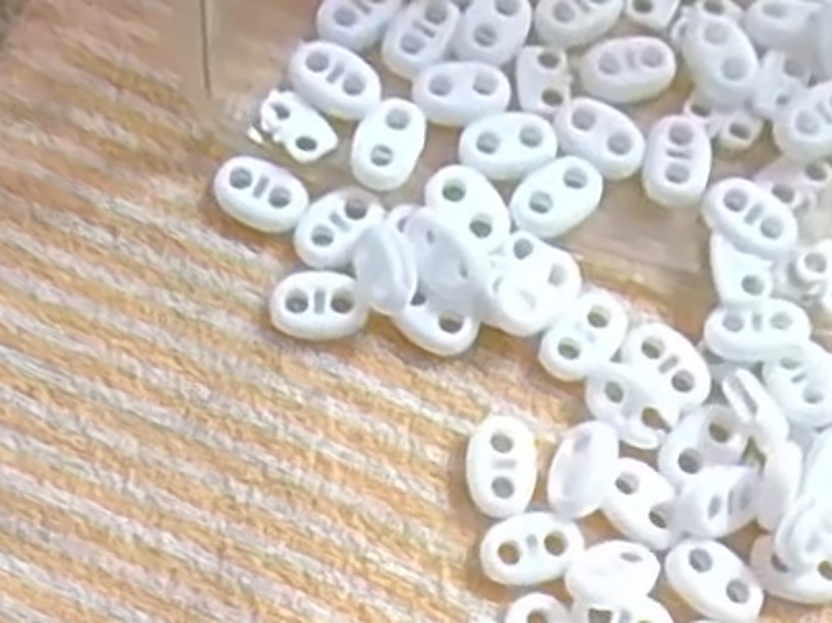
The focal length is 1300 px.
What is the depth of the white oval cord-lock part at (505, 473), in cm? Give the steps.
Opposite edges: (499, 415), (499, 519)
True size ≈ 2.3 cm
Size in pixels = 519 - 415 = 104 px
Distance = focal length · true size / size in pixels = 1300 · 2.3 / 104 = 28.7 cm
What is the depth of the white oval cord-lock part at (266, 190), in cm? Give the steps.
Opposite edges: (216, 171), (301, 217)
True size ≈ 2.2 cm
Size in pixels = √((301 - 216)² + (217 - 171)²) = 97 px
Distance = focal length · true size / size in pixels = 1300 · 2.2 / 97 = 29.5 cm
